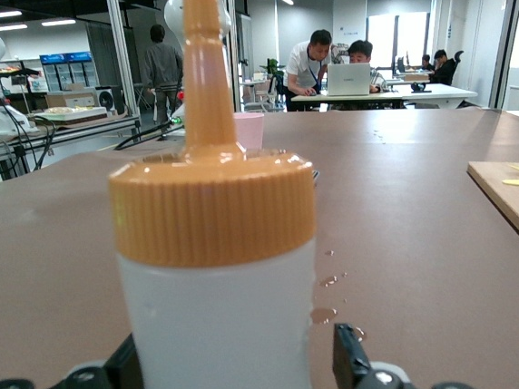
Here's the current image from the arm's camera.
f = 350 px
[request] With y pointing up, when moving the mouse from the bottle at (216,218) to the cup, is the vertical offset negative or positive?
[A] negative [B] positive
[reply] B
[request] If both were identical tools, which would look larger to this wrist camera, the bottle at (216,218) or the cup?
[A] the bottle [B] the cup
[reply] A
